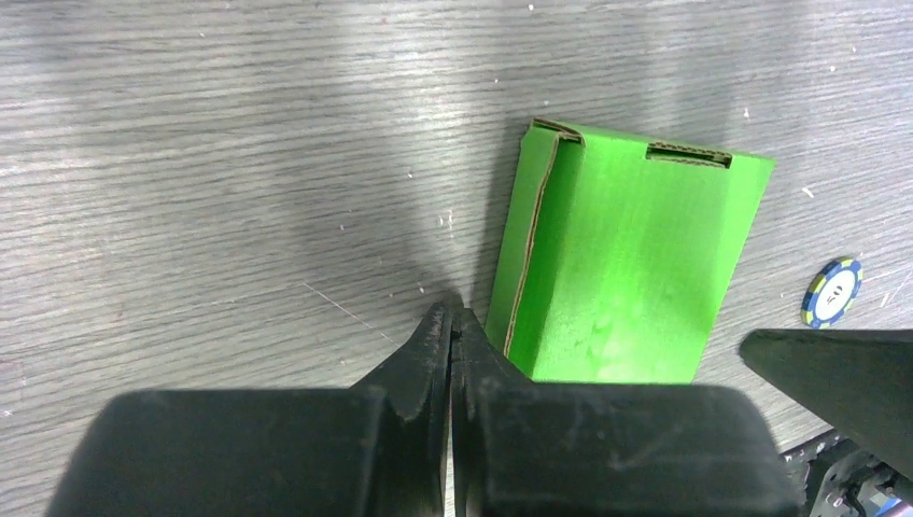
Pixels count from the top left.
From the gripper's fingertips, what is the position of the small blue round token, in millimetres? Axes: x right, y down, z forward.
[193, -6, 82]

